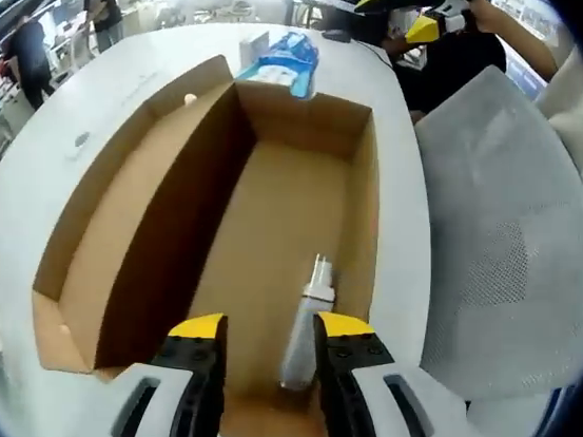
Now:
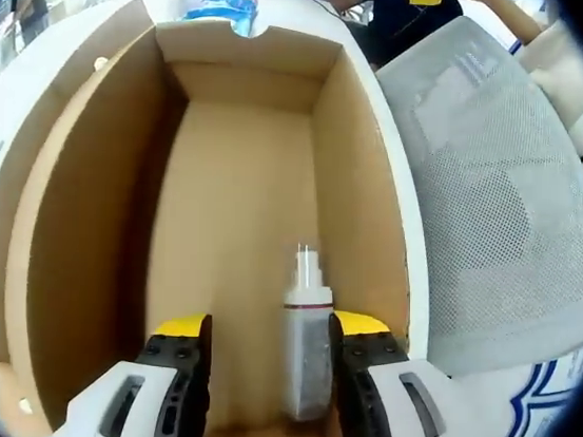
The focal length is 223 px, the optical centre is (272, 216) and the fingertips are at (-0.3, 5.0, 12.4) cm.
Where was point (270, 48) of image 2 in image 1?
[317, 109]
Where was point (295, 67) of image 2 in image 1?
[336, 124]
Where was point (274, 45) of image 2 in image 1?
[321, 108]
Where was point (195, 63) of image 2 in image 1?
[263, 113]
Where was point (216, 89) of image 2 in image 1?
[278, 133]
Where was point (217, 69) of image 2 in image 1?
[279, 118]
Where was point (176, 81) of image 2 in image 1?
[249, 124]
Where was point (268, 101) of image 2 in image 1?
[316, 148]
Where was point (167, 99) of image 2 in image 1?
[240, 137]
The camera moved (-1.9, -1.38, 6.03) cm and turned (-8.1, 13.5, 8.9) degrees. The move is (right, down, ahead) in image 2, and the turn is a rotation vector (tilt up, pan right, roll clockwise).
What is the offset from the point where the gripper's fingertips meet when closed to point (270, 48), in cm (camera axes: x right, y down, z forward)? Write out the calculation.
In image 1: (317, 109)
Lens distortion: too large to triangulate
Depth by eye ≈ 13.6 cm
Right of the camera ≈ -0.2 cm
Down from the camera ≈ -13.0 cm
Offset = (right, down, depth) − fingertips = (-0.2, -13.0, 13.6) − (-0.3, 5.0, 12.4) = (0.1, -18.0, 1.2) cm
Between the fingers? no
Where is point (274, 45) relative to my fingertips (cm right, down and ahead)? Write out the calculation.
In image 1: (321, 108)
Lens distortion: too large to triangulate
Depth by eye ≈ 13.4 cm
Right of the camera ≈ 0.2 cm
Down from the camera ≈ -13.1 cm
Offset = (right, down, depth) − fingertips = (0.2, -13.1, 13.4) − (-0.3, 5.0, 12.4) = (0.5, -18.1, 1.0) cm
Between the fingers? no
